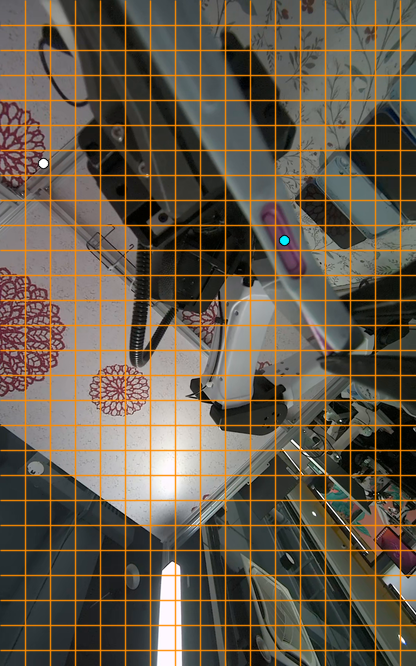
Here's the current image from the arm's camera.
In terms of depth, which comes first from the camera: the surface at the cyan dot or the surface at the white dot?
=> the surface at the cyan dot
